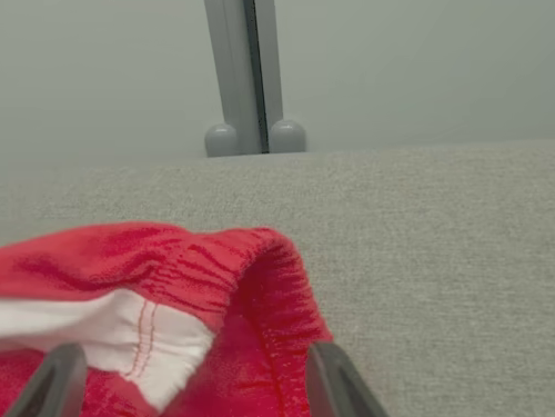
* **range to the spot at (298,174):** 11 inches.
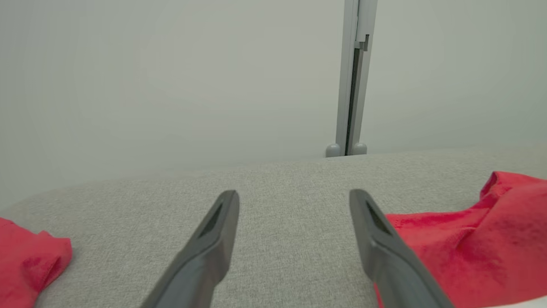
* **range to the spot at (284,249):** 9 inches.
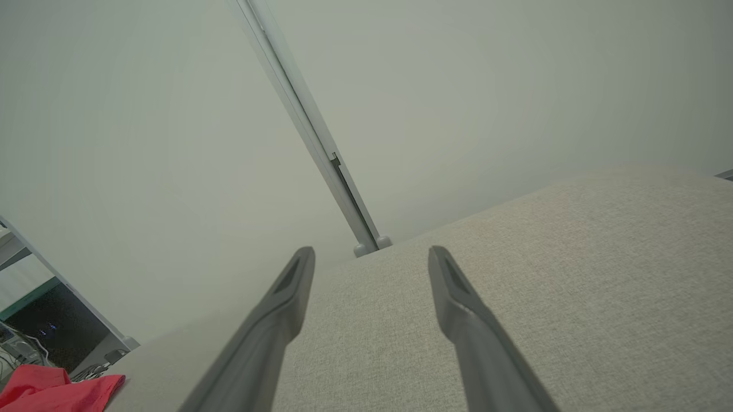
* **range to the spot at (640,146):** 26 inches.
